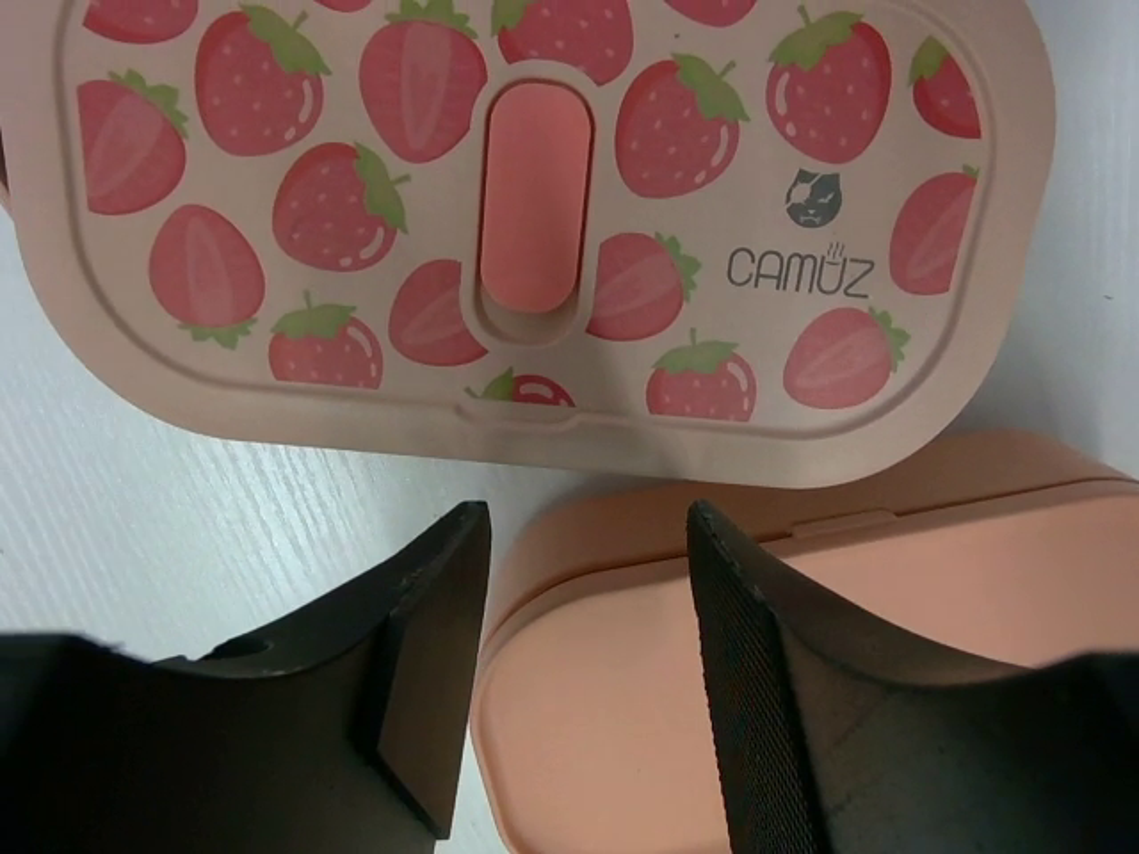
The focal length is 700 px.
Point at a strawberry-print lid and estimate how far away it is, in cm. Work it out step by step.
Location: (251, 232)
Opposite edges: (22, 243), (1027, 243)
Size in pixels = 1027 - 22 = 1005 px
Actual size ≈ 18.5 cm
Distance = focal length × actual size / size in pixels = 700 × 18.5 / 1005 = 12.9 cm
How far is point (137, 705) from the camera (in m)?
0.043
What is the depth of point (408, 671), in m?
0.089
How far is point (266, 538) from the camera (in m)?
0.204
